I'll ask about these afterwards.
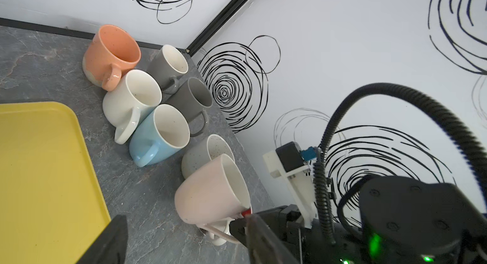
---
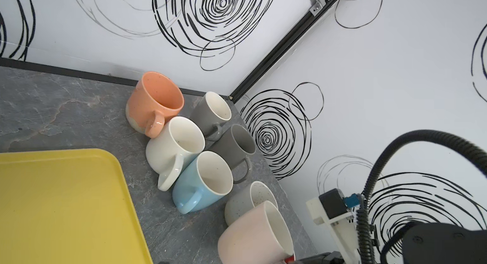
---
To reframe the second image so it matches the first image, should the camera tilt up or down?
down
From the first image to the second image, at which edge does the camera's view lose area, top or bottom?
bottom
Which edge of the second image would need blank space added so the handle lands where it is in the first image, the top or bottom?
bottom
